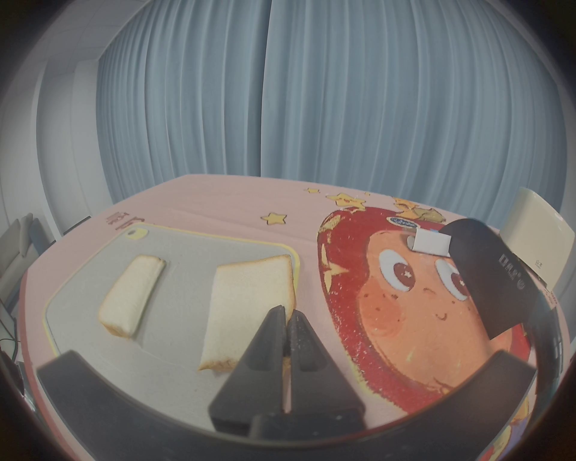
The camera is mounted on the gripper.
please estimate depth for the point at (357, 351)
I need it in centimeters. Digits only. 7.8
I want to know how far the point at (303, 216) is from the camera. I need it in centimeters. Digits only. 22.7
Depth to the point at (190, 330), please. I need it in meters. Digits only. 0.078
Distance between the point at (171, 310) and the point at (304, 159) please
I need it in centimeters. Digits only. 83.1
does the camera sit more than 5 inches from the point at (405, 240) Yes.
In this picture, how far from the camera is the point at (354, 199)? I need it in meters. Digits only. 0.306
